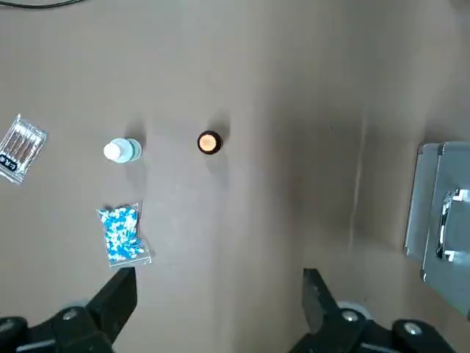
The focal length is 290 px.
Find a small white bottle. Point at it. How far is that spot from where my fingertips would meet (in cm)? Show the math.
Where the fingertips would meet: at (221, 273), depth ≈ 15.6 cm
Small white bottle: at (121, 150), depth ≈ 51.0 cm
Ahead = object depth − fingertip depth = 51.0 − 15.6 = 35.4 cm
Right of the fingertips ≈ -19.8 cm
Down from the fingertips ≈ -10.5 cm
Straight-line distance = √(ahead² + right² + down²) = √(35.4² + (-19.8)² + (-10.5)²) = 41.9 cm
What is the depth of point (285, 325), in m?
0.653
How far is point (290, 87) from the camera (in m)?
0.587
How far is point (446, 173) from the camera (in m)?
0.462
